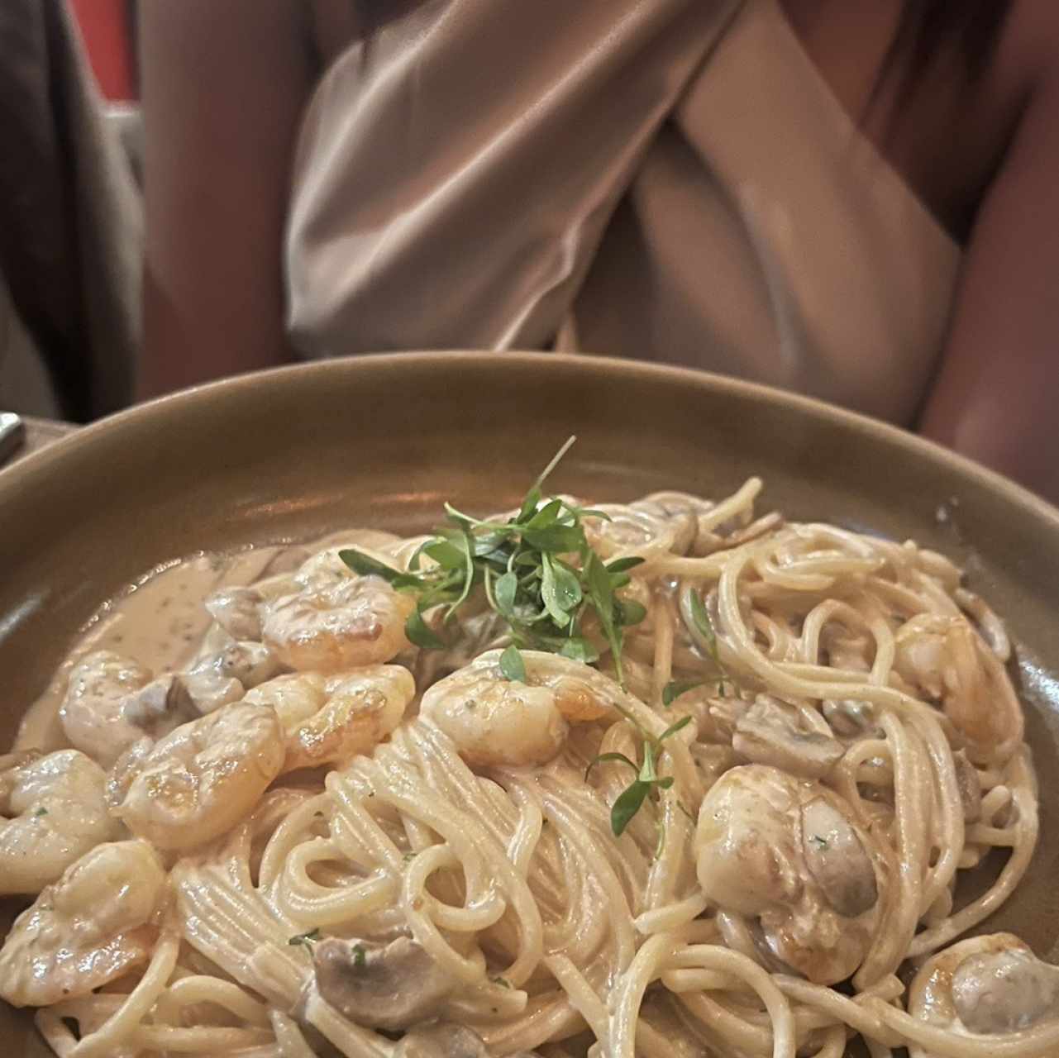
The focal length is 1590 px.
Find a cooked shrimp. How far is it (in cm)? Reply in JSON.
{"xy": [790, 869], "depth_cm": 28.8}
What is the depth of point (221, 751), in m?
0.297
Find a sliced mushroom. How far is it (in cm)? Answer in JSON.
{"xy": [380, 982], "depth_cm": 27.4}
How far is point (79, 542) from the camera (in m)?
0.363
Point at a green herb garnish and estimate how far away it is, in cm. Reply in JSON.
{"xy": [519, 579], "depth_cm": 33.5}
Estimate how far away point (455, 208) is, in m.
0.420
